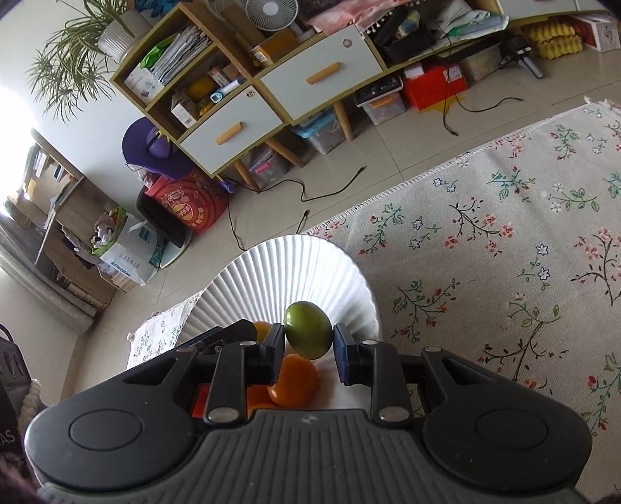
Need depth of the surface at (265,133) from the camera.
I'd estimate 93.3 cm.
Quick one: the plate at (295,271) or the surface at (82,382), which is farther out from the camera?
It would be the surface at (82,382).
Depth to the floral tablecloth at (504,252), please.
Looks like 16.1 cm.
I want to know how far the surface at (496,218) is from the camera.
It's 17.7 cm away.
Please tell me the depth of the green fruit at (307,329) as seen from the camera.
12.9 cm.
From the camera's point of view, is the surface at (346,218) or the surface at (160,249) farther away?
The surface at (160,249), it's more distant.
Estimate the true distance between the green fruit at (307,329) and the floral tablecloth at (504,252).
I get 14.1 cm.
